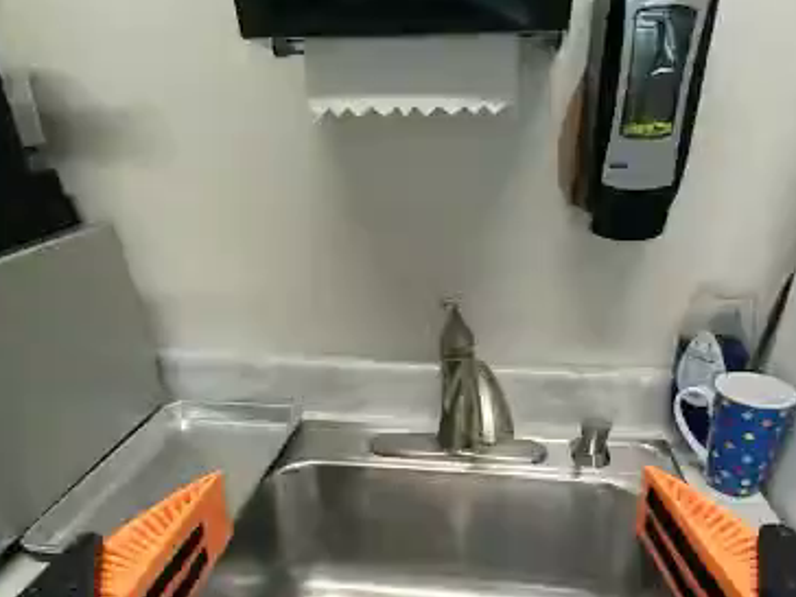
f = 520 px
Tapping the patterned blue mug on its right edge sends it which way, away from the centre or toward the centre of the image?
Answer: toward the centre
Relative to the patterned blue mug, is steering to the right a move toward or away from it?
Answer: toward
